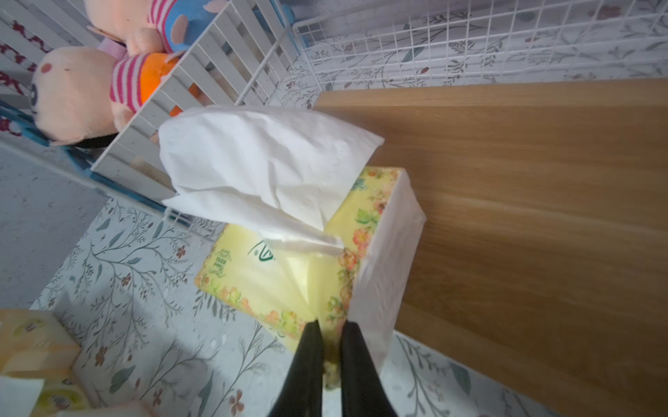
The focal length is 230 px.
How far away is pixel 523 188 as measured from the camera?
0.488 feet

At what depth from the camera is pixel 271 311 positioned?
114 mm

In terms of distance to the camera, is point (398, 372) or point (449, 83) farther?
point (449, 83)

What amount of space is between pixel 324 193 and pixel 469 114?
0.484 ft

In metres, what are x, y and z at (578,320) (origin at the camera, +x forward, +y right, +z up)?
(0.114, 0.121, -0.053)

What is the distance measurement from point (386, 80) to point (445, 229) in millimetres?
180

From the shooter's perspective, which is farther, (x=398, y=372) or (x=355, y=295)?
(x=398, y=372)

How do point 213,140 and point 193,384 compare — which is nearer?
point 213,140

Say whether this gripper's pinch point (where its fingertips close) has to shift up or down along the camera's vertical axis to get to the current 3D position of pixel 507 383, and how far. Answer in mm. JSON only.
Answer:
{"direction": "down", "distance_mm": 32}

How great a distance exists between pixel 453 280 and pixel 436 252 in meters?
0.018

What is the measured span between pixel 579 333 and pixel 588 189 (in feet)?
0.248

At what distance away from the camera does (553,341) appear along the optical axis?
0.114 meters

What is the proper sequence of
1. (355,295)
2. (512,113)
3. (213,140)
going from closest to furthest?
(355,295)
(213,140)
(512,113)

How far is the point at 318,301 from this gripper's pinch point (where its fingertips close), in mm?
14

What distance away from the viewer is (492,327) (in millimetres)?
126

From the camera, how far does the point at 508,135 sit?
16.7 centimetres

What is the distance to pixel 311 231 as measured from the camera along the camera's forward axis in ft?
0.361

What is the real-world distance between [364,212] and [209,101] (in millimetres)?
272

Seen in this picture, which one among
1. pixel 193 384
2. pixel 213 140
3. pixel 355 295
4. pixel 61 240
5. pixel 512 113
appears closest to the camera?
pixel 355 295

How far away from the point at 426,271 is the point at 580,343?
73mm

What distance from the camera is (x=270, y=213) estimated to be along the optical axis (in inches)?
4.55

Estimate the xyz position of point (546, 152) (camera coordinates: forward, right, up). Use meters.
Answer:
(0.152, 0.141, 0.032)

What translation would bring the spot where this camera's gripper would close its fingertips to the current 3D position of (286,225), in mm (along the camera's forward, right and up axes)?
(16, -22, 41)

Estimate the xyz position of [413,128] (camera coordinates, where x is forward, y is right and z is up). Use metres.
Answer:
(0.202, 0.072, 0.061)

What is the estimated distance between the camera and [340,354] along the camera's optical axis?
84 mm

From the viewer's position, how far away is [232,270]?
0.137 meters

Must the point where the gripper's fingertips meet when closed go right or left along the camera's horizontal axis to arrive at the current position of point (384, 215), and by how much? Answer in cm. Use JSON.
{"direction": "right", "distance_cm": 2.3}
